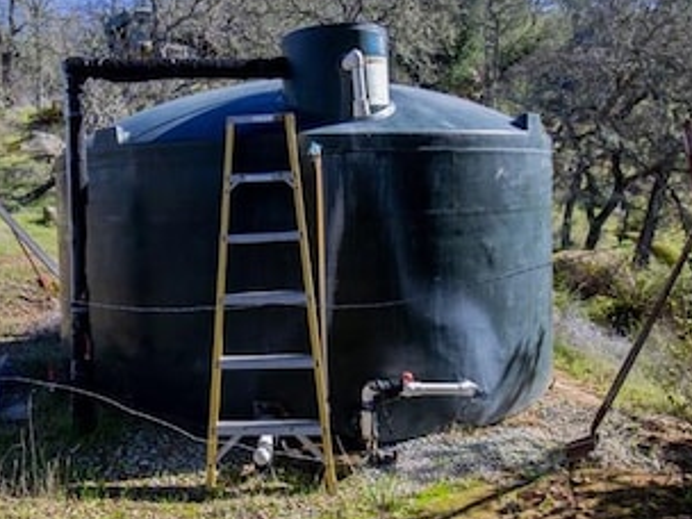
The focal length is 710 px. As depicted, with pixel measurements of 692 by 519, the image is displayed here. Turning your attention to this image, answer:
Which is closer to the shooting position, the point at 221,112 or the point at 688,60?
the point at 221,112

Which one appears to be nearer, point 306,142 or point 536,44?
point 306,142

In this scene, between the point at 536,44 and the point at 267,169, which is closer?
the point at 267,169

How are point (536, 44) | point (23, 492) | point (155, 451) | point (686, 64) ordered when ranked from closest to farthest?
point (23, 492)
point (155, 451)
point (686, 64)
point (536, 44)

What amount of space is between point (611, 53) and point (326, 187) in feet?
48.6

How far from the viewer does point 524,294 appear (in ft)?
21.2

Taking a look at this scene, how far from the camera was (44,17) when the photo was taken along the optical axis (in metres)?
20.7

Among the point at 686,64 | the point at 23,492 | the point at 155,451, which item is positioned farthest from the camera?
the point at 686,64

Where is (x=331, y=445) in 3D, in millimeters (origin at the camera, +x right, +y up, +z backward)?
(-132, -1289, -5074)

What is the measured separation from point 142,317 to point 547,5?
26307mm

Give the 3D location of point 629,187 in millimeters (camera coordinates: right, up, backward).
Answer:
(7011, 1876, -20138)

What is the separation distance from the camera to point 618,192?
18.3m

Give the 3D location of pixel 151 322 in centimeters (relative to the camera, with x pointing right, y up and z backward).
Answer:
(-160, -52, -566)

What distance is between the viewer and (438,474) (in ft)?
17.3

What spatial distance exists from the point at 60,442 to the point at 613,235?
21949mm

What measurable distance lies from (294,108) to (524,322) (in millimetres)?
2677

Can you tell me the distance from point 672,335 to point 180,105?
676 cm

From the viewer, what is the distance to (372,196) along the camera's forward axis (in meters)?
5.36

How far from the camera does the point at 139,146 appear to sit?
5.53m

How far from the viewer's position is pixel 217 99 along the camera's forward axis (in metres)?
6.23

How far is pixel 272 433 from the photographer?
492cm

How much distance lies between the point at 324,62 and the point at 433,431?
2998mm

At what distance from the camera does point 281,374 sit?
5437 mm
